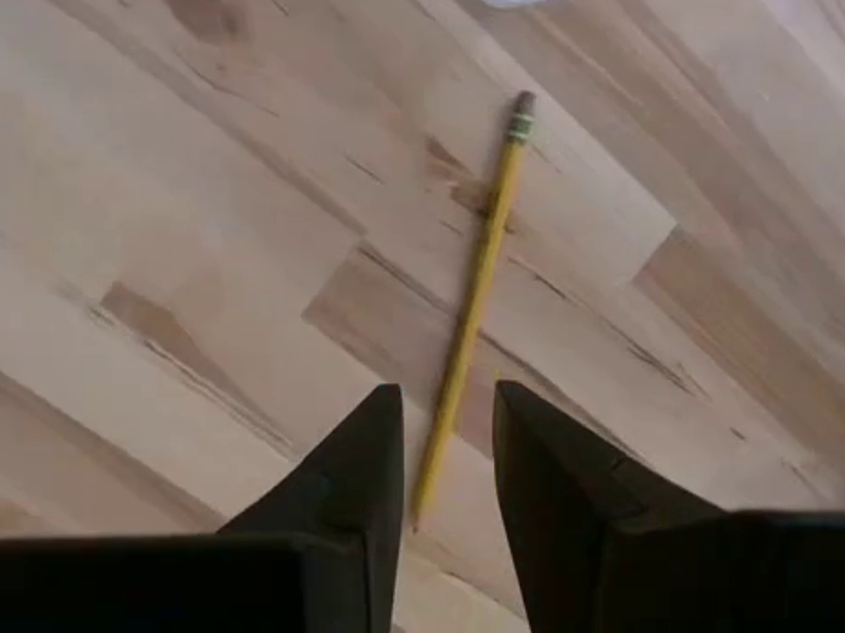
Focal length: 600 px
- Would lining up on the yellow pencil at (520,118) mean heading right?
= Yes.
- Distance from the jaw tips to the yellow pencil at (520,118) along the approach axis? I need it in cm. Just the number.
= 15.2
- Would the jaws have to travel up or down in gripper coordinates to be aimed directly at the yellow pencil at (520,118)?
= up
